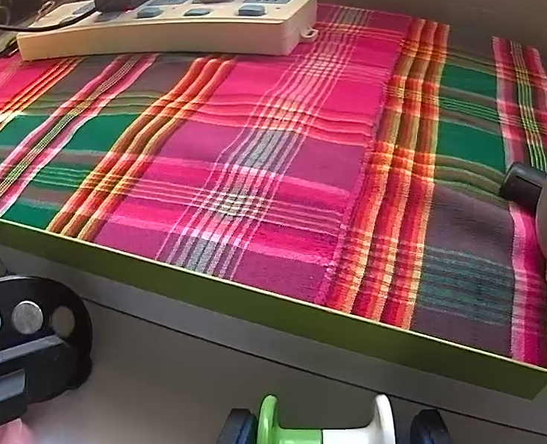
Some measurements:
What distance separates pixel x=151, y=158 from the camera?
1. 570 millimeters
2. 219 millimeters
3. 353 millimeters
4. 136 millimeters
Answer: 2
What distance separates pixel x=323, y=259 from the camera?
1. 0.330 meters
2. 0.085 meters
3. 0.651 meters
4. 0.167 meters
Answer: 4
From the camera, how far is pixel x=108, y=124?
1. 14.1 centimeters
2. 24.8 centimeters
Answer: 2
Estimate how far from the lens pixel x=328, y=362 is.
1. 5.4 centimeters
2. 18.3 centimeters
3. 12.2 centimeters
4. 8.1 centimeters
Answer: 3
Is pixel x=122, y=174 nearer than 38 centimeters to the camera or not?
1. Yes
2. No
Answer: 1
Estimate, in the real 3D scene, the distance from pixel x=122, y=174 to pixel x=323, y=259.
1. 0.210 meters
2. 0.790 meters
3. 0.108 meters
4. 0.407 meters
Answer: 3
